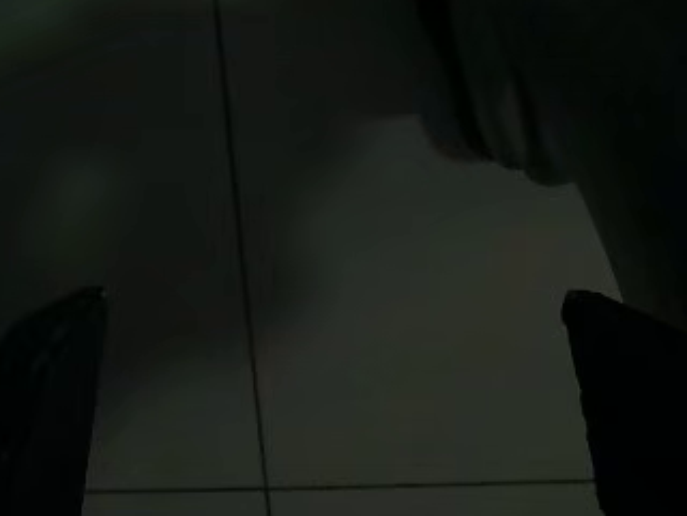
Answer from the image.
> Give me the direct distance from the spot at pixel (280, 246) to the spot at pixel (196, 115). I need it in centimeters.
11.1cm
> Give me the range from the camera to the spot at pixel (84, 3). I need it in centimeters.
55.1cm
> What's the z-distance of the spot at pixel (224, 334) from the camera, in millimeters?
655mm
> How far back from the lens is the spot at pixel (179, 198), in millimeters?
608mm
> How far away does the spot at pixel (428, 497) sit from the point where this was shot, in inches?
28.2in
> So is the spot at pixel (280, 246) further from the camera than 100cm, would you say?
nope
